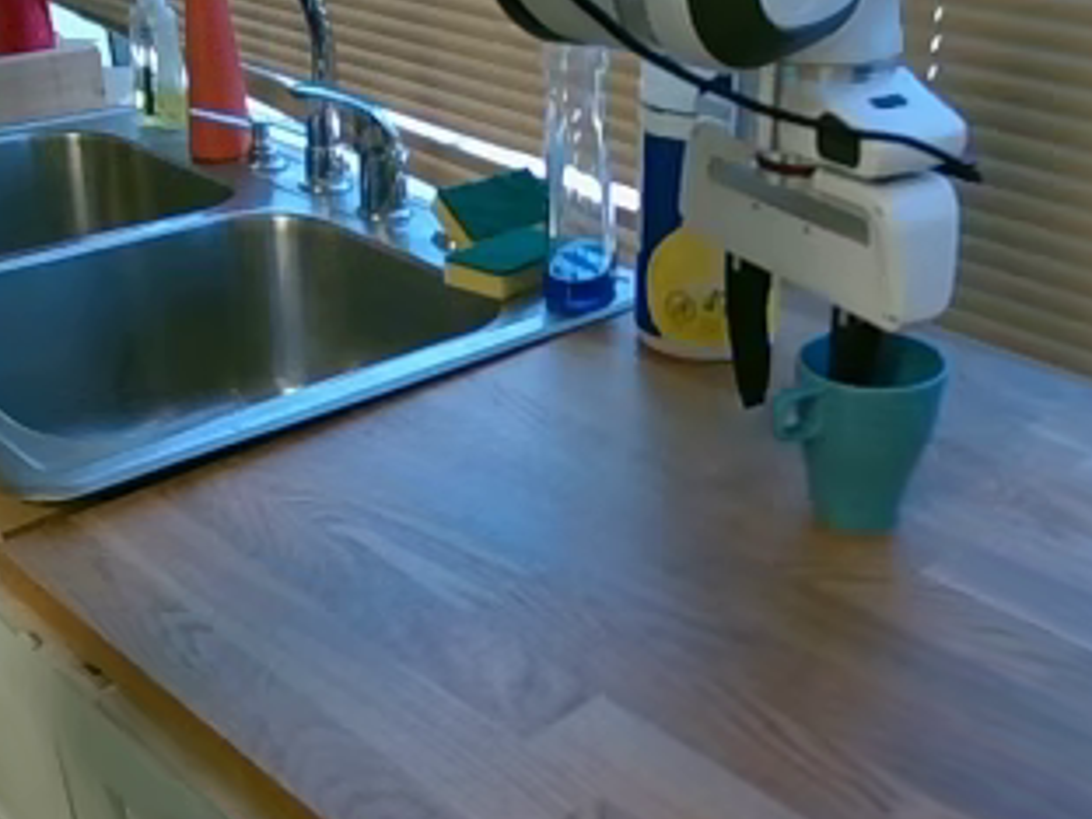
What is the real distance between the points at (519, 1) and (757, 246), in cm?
19.2
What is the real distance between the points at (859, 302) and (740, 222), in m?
0.11
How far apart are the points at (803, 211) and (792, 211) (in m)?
0.007
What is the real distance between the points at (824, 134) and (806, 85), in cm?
2.6
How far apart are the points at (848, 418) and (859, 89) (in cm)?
17.8
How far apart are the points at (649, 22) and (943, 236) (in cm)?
17.9
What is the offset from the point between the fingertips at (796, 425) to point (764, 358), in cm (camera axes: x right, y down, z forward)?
-1.7, -4.2, 1.6
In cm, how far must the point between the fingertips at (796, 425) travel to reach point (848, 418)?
5.9
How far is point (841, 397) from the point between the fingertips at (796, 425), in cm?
6.7
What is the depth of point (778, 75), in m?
0.68
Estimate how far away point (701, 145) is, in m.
0.79
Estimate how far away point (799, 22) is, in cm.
60.6
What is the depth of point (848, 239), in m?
0.70
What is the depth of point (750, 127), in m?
0.71
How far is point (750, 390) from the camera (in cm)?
84.5
